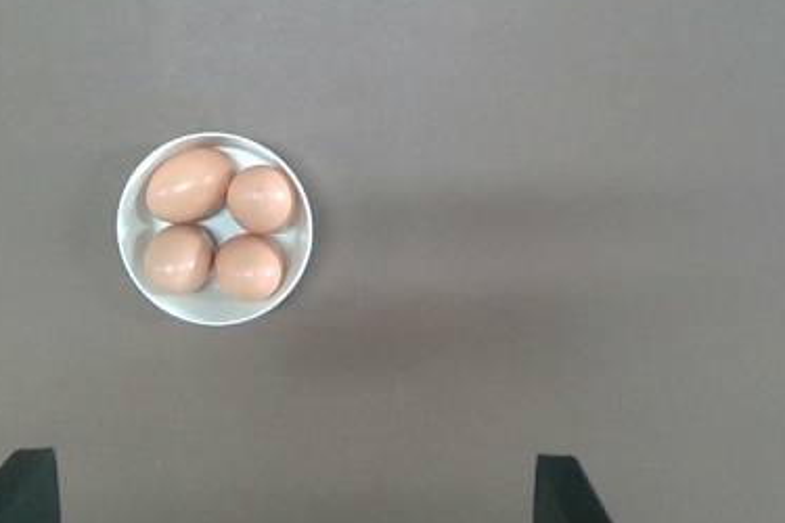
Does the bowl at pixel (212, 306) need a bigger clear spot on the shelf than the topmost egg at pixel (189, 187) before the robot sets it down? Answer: yes
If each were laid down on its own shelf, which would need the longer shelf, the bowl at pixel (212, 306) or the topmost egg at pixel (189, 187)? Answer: the bowl
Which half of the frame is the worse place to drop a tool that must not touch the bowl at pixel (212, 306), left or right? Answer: left
